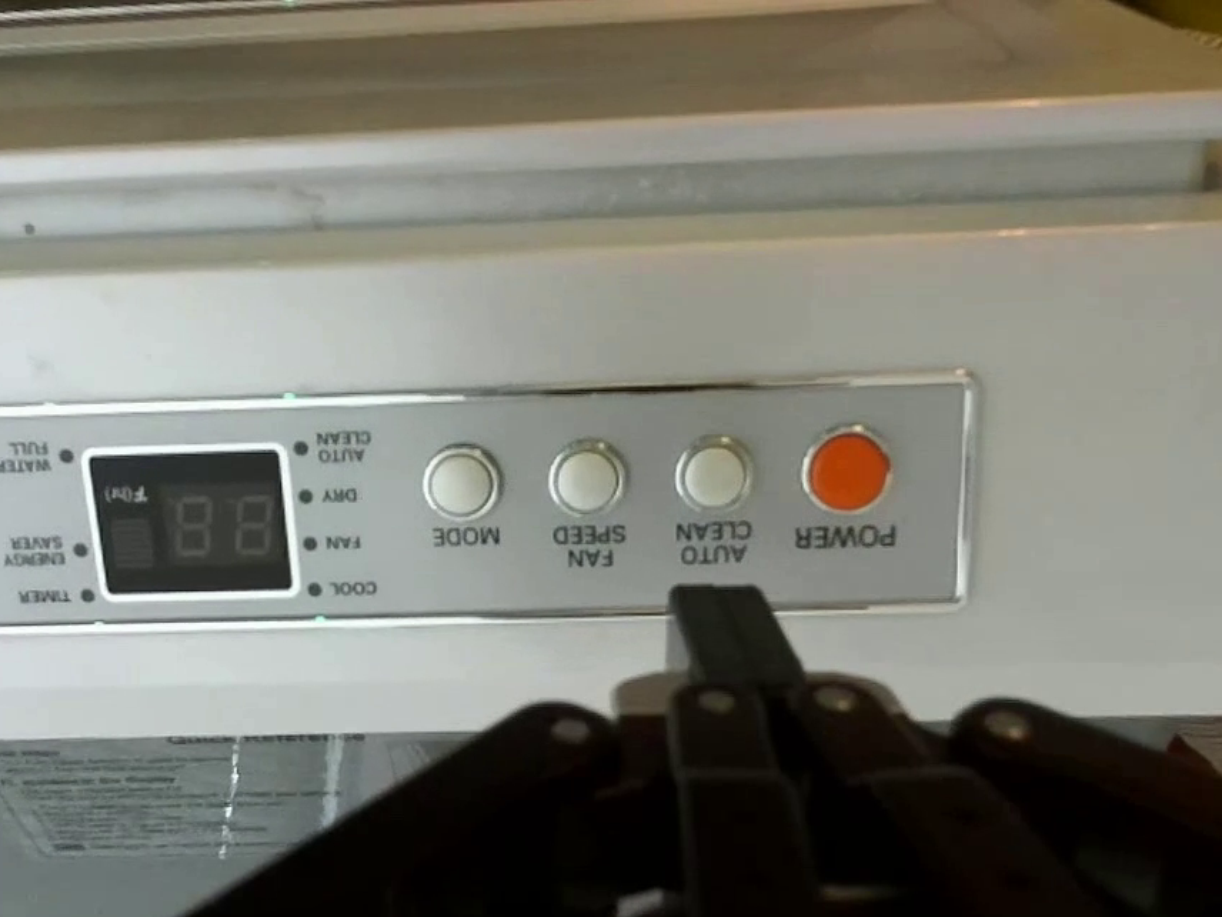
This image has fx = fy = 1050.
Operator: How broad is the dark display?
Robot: 40mm
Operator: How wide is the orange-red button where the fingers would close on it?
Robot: 17mm
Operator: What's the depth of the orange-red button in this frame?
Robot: 211mm
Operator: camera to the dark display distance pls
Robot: 218mm
